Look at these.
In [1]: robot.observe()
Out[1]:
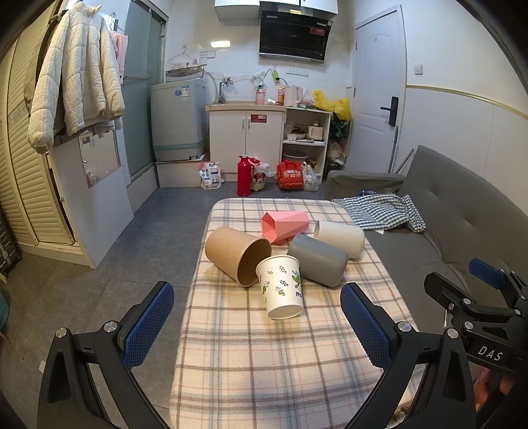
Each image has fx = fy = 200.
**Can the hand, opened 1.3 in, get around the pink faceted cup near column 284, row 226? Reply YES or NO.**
NO.

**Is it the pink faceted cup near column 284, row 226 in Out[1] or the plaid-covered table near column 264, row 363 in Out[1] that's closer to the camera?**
The plaid-covered table.

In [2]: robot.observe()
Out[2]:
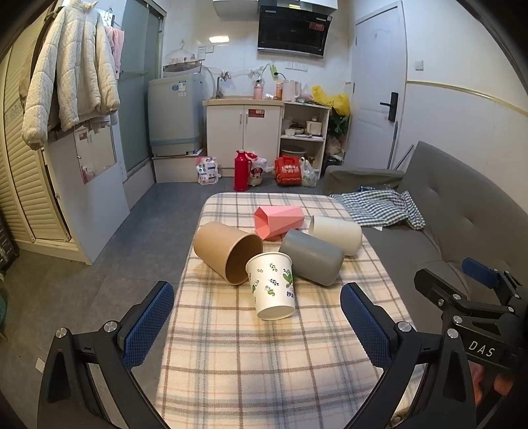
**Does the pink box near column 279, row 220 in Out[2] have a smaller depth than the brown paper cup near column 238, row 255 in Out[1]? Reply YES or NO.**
NO.

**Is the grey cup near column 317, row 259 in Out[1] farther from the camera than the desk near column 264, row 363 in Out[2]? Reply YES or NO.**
YES.

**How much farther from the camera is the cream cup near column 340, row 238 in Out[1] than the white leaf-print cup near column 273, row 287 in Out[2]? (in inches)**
4.7 in.

